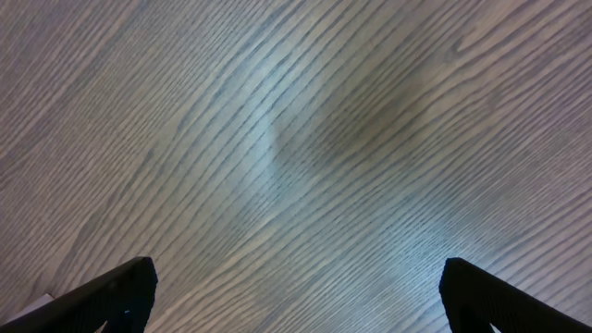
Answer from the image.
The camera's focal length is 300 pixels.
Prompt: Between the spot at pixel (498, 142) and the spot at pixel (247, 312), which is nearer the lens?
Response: the spot at pixel (498, 142)

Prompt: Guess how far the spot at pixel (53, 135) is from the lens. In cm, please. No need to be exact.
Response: ~28 cm

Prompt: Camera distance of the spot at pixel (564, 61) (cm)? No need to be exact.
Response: ~23 cm

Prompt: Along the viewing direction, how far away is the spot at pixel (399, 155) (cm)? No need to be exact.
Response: ~26 cm

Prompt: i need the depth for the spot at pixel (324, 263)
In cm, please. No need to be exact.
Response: ~28 cm

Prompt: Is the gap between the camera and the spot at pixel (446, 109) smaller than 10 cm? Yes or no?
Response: no

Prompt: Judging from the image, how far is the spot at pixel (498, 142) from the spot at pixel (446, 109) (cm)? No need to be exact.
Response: ~5 cm

